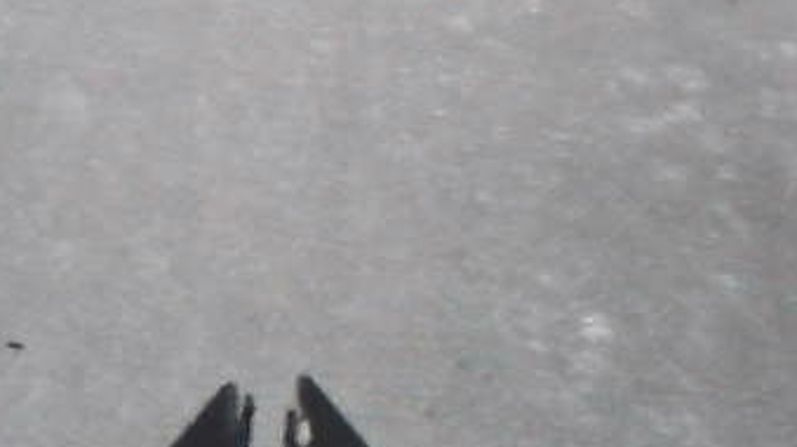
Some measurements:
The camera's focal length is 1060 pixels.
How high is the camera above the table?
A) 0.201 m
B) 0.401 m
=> A
